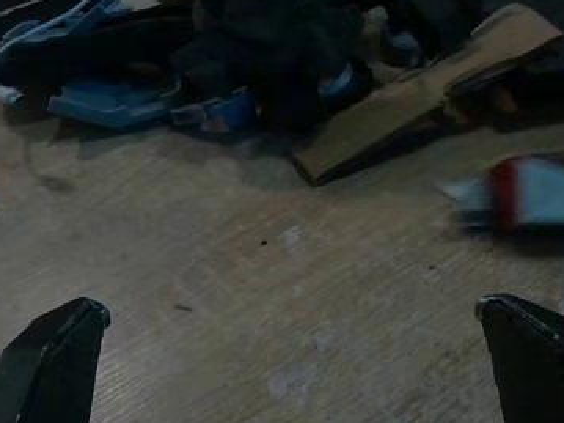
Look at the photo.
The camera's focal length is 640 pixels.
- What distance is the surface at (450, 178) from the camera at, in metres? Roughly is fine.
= 0.32
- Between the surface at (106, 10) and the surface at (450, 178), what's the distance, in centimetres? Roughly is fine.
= 28
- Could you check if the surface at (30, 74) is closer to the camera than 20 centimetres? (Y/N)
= N
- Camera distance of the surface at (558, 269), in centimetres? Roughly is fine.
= 27
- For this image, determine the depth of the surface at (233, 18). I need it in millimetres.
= 321
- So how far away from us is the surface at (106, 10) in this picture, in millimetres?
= 450
